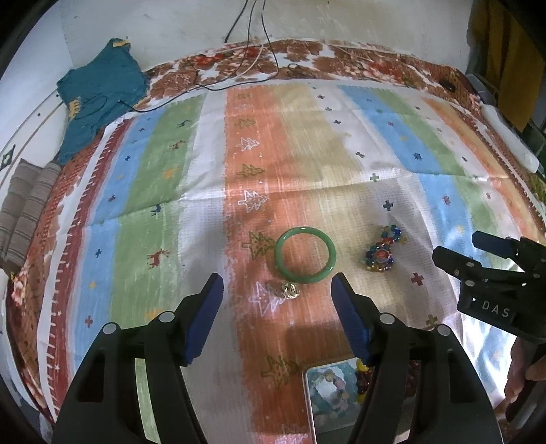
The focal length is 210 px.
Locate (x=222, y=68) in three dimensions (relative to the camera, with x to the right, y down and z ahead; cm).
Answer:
(-18.7, -53.7, 55.1)

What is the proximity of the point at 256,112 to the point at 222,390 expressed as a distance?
0.473 meters

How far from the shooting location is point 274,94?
44.4 centimetres

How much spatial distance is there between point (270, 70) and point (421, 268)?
671 mm

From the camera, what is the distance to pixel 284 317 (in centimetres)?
20.4

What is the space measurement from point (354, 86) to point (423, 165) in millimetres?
346

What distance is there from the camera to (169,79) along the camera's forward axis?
0.541 meters

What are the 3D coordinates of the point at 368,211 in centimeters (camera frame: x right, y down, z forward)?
(12.6, -1.9, 26.9)

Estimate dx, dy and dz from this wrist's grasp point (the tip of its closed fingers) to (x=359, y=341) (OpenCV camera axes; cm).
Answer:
(3.4, 1.2, -5.9)

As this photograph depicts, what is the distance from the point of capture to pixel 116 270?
22.8 cm

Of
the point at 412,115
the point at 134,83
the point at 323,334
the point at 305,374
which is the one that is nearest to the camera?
the point at 305,374

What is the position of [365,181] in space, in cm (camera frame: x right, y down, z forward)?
(13.4, -6.6, 29.3)

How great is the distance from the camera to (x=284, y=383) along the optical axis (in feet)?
0.539

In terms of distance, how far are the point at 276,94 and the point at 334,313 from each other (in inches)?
18.98

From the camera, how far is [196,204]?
277 mm

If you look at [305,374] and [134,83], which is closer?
[305,374]

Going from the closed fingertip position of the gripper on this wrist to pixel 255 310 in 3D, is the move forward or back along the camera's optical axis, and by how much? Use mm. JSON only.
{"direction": "forward", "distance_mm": 74}

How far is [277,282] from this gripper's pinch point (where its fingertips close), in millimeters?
98

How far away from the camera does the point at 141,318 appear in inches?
7.72

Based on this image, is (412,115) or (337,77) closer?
(412,115)

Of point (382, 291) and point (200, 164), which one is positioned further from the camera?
point (200, 164)

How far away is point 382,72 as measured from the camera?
0.561 meters

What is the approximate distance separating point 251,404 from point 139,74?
987mm

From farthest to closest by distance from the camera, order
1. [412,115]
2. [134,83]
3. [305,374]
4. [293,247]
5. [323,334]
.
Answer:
[134,83]
[412,115]
[293,247]
[323,334]
[305,374]

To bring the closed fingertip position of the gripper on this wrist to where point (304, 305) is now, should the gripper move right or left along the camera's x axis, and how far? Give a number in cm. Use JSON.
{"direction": "right", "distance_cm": 3.0}

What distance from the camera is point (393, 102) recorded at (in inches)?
17.93

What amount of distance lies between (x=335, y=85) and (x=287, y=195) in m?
0.444
